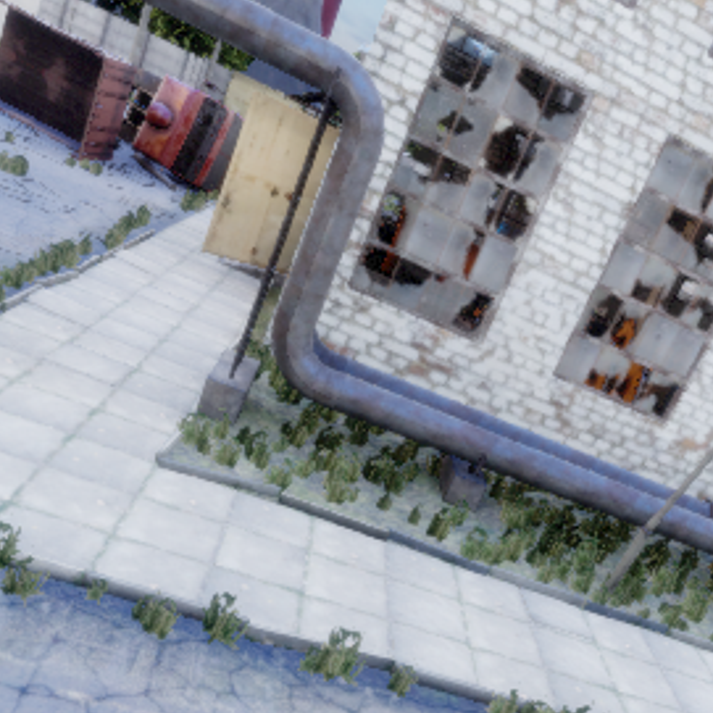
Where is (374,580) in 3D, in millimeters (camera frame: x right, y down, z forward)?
(230, 2726, 9995)

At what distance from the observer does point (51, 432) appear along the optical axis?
35.1 ft

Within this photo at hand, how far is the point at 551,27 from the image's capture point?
15.8 m

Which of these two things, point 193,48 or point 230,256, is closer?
point 230,256

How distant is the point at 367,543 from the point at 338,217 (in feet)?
14.8

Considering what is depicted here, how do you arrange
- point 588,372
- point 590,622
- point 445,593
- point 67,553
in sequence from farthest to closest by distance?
point 588,372 → point 590,622 → point 445,593 → point 67,553

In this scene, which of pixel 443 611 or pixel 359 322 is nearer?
pixel 443 611

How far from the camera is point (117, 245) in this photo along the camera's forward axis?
20.1 metres

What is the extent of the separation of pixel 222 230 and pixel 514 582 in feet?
43.3

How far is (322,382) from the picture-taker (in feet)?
42.3

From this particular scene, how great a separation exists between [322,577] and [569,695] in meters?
3.17

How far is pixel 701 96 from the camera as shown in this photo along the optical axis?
16.0 metres

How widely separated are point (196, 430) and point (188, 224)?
15.8 metres

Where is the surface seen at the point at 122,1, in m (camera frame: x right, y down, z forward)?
(-17.00, -26.31, 74.63)

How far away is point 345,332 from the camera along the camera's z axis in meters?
17.2

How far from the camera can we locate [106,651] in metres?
7.20

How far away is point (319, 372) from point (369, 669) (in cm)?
557

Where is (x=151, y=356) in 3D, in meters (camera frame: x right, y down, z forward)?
(-3.19, 0.13, 14.61)

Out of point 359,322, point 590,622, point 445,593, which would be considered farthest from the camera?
point 359,322

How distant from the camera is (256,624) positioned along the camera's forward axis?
8018 millimetres

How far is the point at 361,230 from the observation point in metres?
16.8

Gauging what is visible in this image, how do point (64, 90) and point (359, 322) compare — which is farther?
point (64, 90)

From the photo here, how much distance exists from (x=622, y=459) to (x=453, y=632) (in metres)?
9.63
